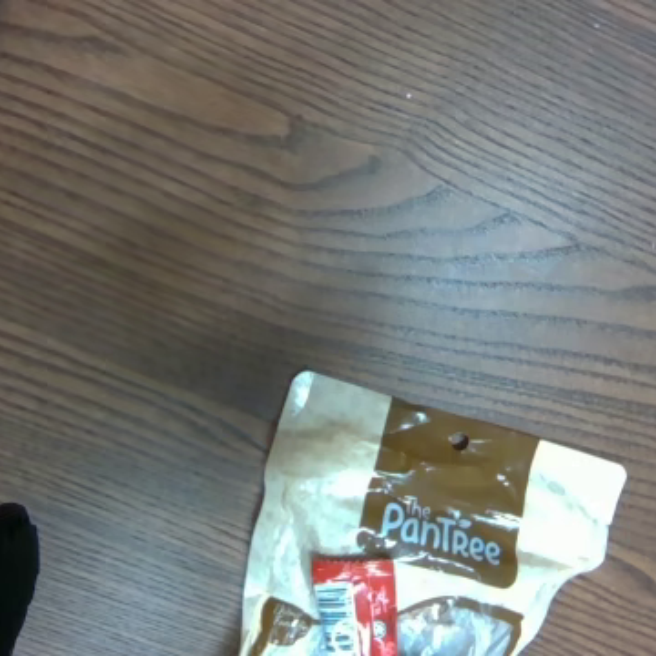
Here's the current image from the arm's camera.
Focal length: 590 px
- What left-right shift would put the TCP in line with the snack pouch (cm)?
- 3.6 centimeters right
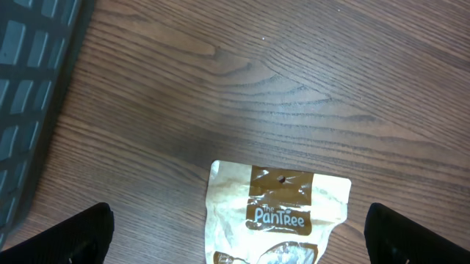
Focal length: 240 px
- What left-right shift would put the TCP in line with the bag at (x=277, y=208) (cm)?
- 4.9 centimeters right
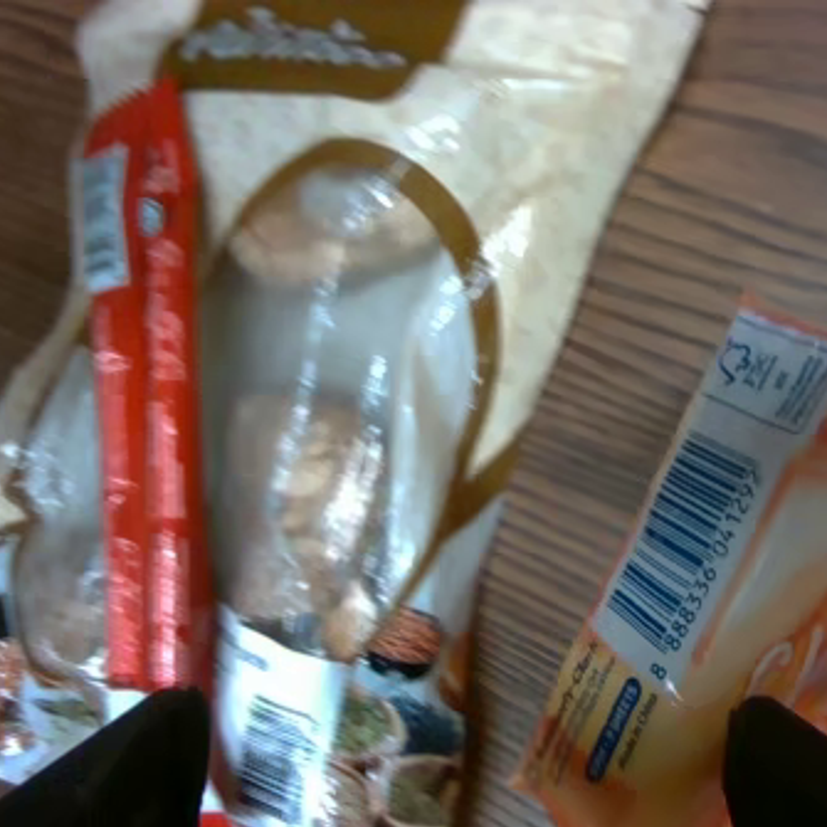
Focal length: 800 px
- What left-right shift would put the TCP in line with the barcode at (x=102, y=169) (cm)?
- 8.2 centimeters left
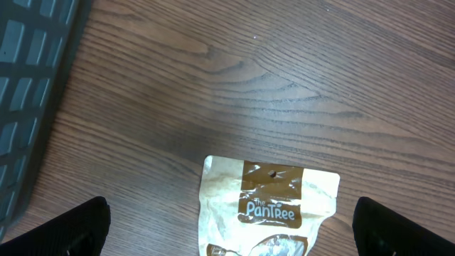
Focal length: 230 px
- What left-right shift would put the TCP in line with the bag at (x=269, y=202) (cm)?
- 4.9 centimeters right
